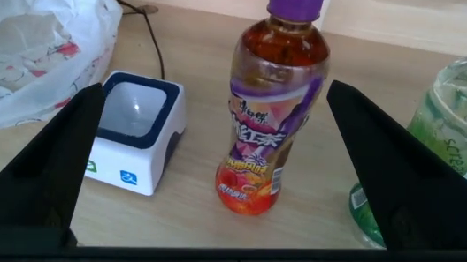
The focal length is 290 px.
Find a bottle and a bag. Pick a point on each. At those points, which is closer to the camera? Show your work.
Bottle: at (281, 54), depth ≈ 16.9 cm
Bag: at (16, 33), depth ≈ 52.3 cm
Compare the depths: 16.9 < 52.3
Closer to the camera: bottle
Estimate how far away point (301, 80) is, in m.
0.171
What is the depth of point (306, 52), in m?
0.170
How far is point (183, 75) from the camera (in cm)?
45.2
